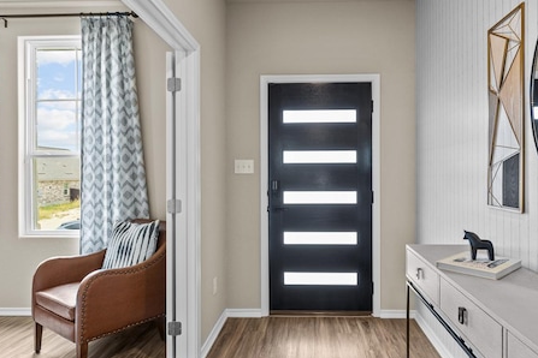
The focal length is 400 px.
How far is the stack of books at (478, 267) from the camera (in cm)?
164.2
